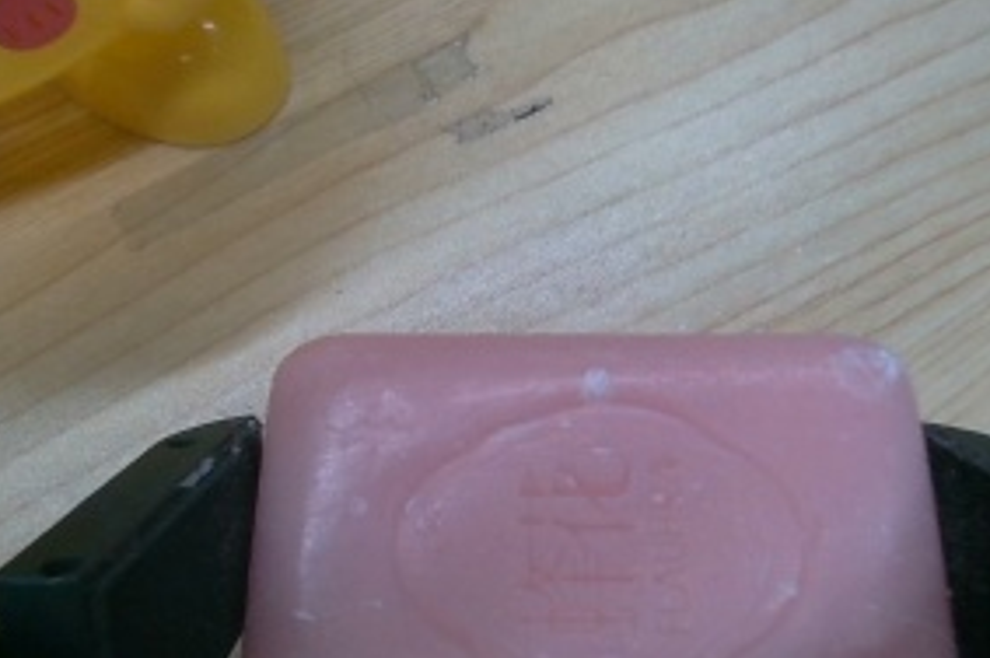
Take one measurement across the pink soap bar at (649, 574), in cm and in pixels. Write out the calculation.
Real size ≈ 7.0 cm
Edges: (253, 574), (942, 574)
Size in the image = 942 − 253 = 689 px
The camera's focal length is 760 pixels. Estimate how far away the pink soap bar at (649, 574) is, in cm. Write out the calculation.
Depth = focal length × real size / size in the image = 760 × 7.0 / 689 = 7.7 cm
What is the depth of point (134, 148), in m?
0.127
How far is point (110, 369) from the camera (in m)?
0.116
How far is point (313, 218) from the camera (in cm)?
12.3
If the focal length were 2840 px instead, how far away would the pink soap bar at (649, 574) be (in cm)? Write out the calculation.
Depth = focal length × real size / size in the image = 2840 × 7.0 / 689 = 28.9 cm
